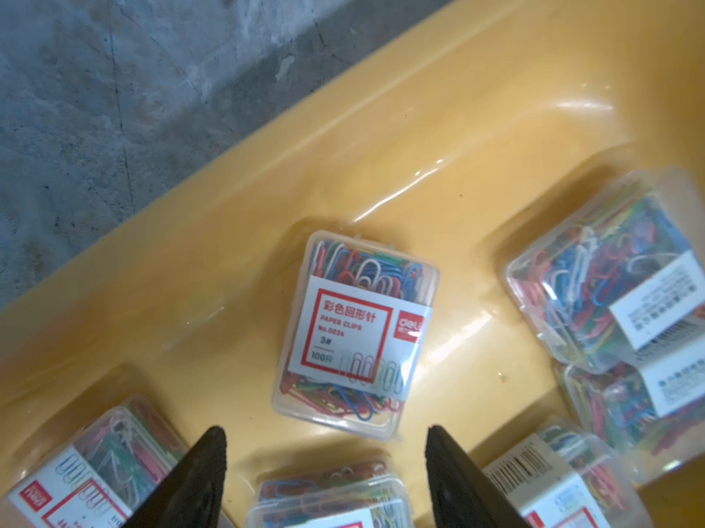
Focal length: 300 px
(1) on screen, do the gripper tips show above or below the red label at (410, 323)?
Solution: The gripper tips appear below the red label at (410, 323) in the camera image.
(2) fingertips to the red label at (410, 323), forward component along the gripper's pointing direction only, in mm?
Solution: 30 millimeters or so.
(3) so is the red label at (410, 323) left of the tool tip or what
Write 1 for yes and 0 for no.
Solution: 0
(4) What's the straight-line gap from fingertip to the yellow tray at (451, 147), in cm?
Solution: Around 11.7 centimeters to the yellow tray at (451, 147).
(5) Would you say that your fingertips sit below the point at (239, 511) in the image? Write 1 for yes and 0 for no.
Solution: 0.
